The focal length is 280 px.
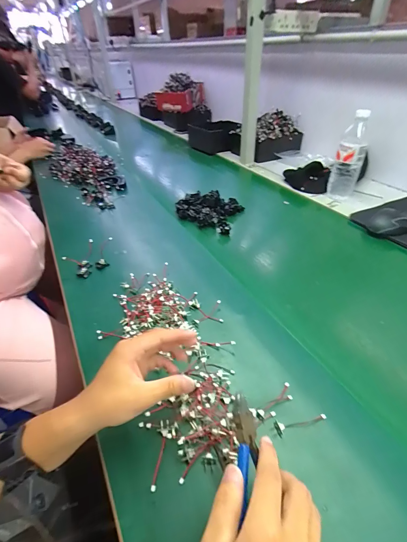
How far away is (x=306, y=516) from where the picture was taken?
20.7 centimetres

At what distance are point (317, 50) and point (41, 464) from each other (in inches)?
54.13

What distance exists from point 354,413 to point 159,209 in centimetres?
65.1

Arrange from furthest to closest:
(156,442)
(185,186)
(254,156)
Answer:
(185,186), (254,156), (156,442)

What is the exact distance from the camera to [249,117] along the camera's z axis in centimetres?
102.7

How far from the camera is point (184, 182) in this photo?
1272mm

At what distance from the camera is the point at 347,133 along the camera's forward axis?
30.10 inches

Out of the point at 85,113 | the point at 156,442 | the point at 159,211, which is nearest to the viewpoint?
the point at 156,442

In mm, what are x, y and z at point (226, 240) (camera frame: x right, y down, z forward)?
(56, -75, 682)

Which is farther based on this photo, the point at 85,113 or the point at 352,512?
the point at 85,113

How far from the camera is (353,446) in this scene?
1.001ft

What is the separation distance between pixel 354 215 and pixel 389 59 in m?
0.645

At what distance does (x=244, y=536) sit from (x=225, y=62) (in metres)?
2.000

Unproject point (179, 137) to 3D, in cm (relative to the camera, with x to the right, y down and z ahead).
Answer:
(-12.7, -71.6, 151.2)

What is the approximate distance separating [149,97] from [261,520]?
203.1cm

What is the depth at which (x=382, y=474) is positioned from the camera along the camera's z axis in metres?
0.282

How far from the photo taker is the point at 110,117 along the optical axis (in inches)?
80.28

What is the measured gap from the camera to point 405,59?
0.926 metres

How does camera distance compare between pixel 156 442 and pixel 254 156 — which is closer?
pixel 156 442

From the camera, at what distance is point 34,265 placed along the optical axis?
0.686m

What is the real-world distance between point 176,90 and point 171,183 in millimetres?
663

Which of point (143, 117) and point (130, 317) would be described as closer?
point (130, 317)

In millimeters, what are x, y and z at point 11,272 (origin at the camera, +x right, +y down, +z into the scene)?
(-433, 3, 634)
